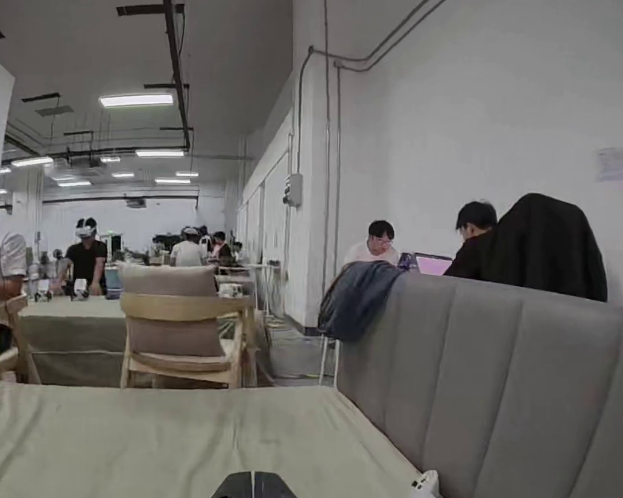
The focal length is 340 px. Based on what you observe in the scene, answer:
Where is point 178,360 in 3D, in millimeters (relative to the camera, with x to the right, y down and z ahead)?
(-528, 435, 1245)

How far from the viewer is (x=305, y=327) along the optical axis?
369.5 centimetres

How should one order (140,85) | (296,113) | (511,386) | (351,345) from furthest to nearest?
(140,85) > (296,113) > (351,345) > (511,386)

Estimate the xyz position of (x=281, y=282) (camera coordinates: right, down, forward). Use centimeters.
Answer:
(-40.0, 45.2, 466.3)

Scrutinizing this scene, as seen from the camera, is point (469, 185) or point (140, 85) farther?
point (140, 85)

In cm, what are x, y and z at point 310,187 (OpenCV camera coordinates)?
(0.4, -66.9, 374.7)

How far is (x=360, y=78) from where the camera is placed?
3898 millimetres

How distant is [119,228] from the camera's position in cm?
683.0

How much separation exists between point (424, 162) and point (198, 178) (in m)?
5.829

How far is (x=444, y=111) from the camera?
101.16 inches

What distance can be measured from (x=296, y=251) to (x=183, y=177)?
4382 mm

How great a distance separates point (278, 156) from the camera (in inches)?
208.01

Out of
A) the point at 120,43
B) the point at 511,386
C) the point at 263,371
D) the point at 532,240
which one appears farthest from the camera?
the point at 120,43

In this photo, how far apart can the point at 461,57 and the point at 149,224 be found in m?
6.713

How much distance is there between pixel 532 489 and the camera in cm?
32.3

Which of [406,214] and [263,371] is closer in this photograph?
[263,371]

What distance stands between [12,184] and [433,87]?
28.240ft

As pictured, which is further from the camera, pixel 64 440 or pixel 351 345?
pixel 351 345

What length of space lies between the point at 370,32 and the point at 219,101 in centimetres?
514.3

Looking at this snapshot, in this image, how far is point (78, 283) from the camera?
2388 millimetres

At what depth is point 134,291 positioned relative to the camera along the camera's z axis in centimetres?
117.6

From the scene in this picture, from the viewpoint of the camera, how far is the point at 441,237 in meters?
2.589

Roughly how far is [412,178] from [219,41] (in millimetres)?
5338
